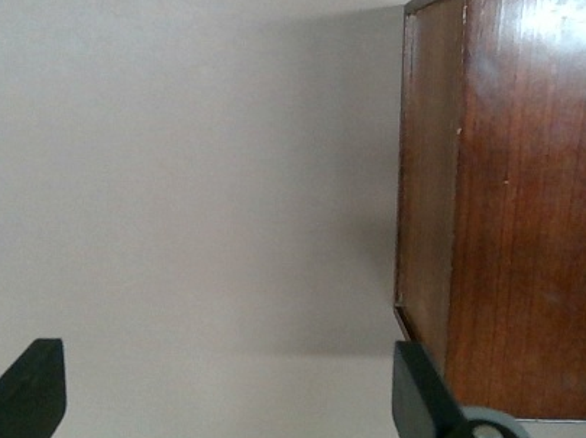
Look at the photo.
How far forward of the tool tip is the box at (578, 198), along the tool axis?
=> about 24.9 cm
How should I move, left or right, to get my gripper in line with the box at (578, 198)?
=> right
